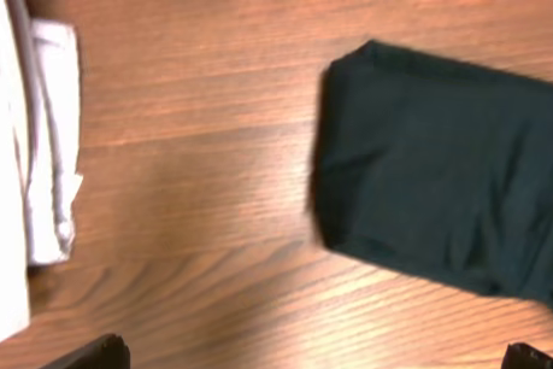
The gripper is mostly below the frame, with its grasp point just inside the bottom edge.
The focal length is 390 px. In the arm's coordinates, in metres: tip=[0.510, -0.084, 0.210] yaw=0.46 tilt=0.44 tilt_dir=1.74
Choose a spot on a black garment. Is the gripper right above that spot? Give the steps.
Black garment: at (506, 185)
Spot straight below the gripper: (278, 250)
Error right in the image ≈ 0.186 m
Error up in the image ≈ 0.054 m
Image right, in the arm's axes = (cos(yaw), sin(yaw)) = (cos(0.46), sin(0.46)) = (0.896, 0.444)
Image up, in the arm's axes = (-sin(yaw), cos(yaw)) = (-0.444, 0.896)
Move = error right × image right + error up × image up = 0.186 × (0.896, 0.444) + 0.054 × (-0.444, 0.896) = (0.143, 0.131) m
Goal = tip + move = (0.510, -0.084) + (0.143, 0.131) = (0.653, 0.047) m
Distance to move = √(0.143² + 0.131²) = 0.194 m
Lined up (within 0.02 m)? 0.194 ≥ 0.02, so no
